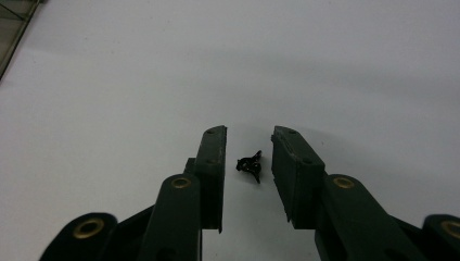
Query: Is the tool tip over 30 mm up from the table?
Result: No
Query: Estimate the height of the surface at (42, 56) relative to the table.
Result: 0 mm
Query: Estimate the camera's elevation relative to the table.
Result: 126 mm
